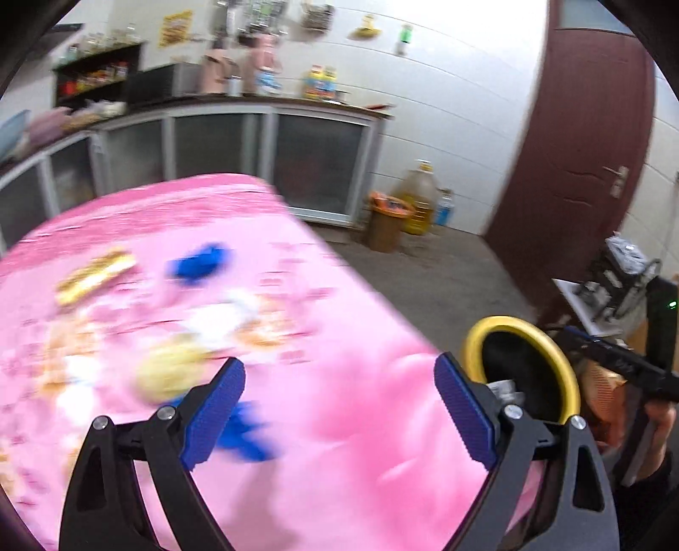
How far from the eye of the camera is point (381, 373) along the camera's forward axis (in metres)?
0.25

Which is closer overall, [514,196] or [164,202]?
[164,202]

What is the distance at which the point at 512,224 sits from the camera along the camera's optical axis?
158.9cm

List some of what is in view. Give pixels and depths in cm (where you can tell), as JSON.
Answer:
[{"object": "brown bucket", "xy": [386, 225], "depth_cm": 136.2}, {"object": "dark red door", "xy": [586, 148]}, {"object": "small table", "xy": [578, 303]}, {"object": "pink-clothed table", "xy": [340, 322], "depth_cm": 29.6}, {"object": "yellow-orange wrapper", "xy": [96, 276]}, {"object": "glass-front cabinet", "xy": [255, 148]}]

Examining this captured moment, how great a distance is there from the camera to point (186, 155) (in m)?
1.06

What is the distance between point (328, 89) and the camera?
1.24m

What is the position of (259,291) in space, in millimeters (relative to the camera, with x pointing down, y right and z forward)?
(3, -97, 307)

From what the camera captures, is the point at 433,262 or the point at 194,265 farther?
the point at 433,262

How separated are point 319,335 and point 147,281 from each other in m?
0.24

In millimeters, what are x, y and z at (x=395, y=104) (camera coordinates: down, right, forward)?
(-1203, 363, 1365)

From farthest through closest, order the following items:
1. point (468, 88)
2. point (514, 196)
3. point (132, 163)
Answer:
point (514, 196)
point (468, 88)
point (132, 163)

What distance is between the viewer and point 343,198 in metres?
1.28

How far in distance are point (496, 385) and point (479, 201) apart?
180.0cm

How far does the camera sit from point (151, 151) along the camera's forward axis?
101.9cm

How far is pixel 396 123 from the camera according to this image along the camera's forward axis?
4.779ft

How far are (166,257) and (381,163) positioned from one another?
1.66 meters

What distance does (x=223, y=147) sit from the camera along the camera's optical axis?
105.7cm

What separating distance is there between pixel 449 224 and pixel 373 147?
115.2 cm
